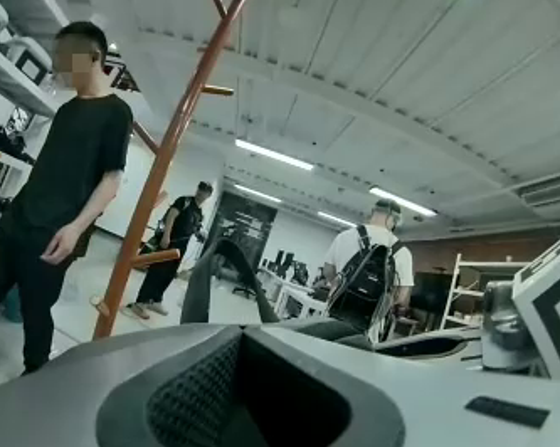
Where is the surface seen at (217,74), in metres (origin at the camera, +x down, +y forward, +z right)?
(-1.793, 2.685, -0.702)

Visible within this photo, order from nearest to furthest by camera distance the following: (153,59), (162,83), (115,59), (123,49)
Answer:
(123,49) → (153,59) → (162,83) → (115,59)

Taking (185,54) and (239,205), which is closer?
(185,54)

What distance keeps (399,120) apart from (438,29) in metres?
1.078

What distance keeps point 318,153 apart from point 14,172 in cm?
390.9

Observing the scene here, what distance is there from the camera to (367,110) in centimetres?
241.0

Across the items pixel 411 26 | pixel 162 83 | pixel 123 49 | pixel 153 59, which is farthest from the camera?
pixel 162 83

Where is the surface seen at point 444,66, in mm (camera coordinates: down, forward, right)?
(-1236, 1726, 1391)

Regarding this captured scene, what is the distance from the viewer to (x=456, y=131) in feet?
7.983

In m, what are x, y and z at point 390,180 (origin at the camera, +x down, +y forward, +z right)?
(-0.691, 4.131, 1.859)

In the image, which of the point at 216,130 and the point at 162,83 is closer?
the point at 162,83

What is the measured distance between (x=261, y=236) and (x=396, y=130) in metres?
3.194

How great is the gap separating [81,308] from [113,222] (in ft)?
10.307

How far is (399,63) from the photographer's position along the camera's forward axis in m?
1.868

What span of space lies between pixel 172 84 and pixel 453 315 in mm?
5481

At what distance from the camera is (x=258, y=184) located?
498.5 cm

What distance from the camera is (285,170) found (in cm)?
472.3

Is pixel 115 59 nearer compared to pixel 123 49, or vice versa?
pixel 123 49

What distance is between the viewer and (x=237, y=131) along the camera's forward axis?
4107 millimetres

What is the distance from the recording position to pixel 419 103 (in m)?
2.257

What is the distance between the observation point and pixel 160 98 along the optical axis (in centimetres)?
327.0

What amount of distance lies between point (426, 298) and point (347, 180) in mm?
2641

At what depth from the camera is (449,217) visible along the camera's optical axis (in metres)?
4.737
